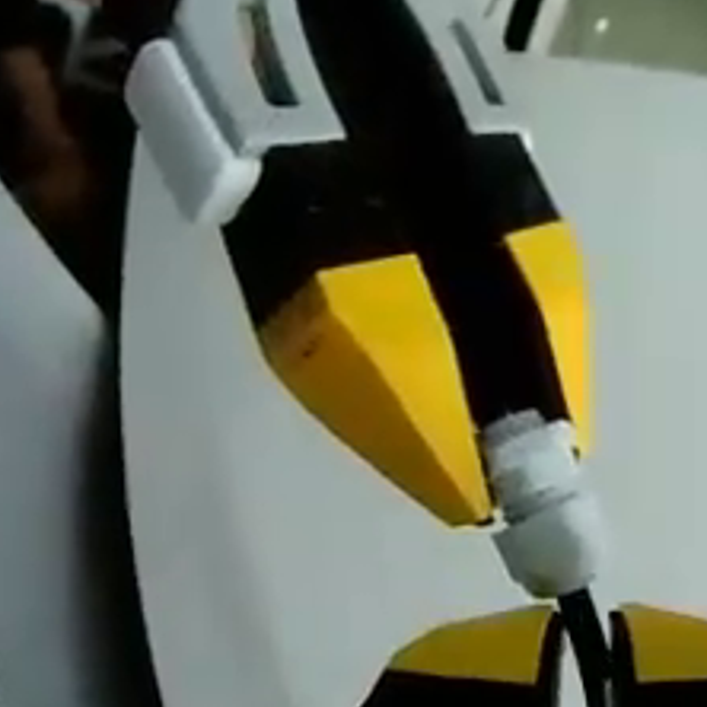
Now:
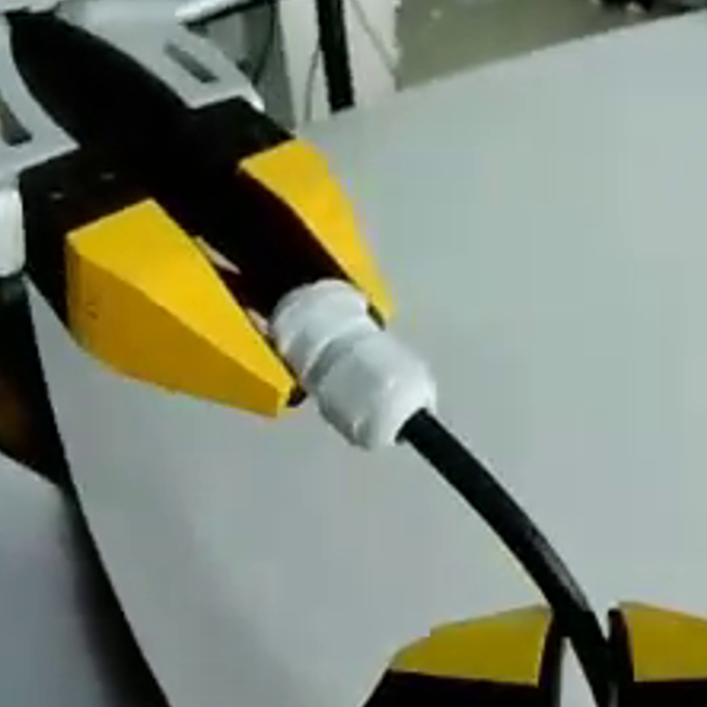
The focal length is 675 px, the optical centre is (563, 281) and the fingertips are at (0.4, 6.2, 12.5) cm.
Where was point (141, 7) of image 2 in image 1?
out of view
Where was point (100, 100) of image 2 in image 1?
[377, 76]
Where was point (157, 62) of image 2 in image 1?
[444, 43]
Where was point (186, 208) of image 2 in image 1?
[442, 274]
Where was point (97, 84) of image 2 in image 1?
[378, 51]
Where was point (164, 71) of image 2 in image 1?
[449, 62]
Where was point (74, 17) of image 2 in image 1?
out of view
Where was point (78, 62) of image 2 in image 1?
[361, 5]
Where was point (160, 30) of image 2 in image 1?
out of view
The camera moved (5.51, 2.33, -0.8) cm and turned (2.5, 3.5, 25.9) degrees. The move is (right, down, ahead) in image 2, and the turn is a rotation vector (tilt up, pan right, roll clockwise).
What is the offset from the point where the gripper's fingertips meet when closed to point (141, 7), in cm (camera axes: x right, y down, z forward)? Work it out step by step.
In image 1: out of view, so can't triangulate
Depth by eye ≈ 15.4 cm
Right of the camera ≈ -12.1 cm
Down from the camera ≈ -7.9 cm
Offset = (right, down, depth) − fingertips = (-12.1, -7.9, 15.4) − (0.4, 6.2, 12.5) = (-12.5, -14.1, 2.9) cm
If I closed now, would that point be between the fingertips? no
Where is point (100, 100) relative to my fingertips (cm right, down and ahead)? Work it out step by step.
In image 1: (377, 76)
Lens distortion: too large to triangulate
Depth by eye ≈ 13.6 cm
Right of the camera ≈ -11.6 cm
Down from the camera ≈ -4.6 cm
Offset = (right, down, depth) − fingertips = (-11.6, -4.6, 13.6) − (0.4, 6.2, 12.5) = (-12.0, -10.8, 1.1) cm
If I closed now, would that point be between the fingertips? no
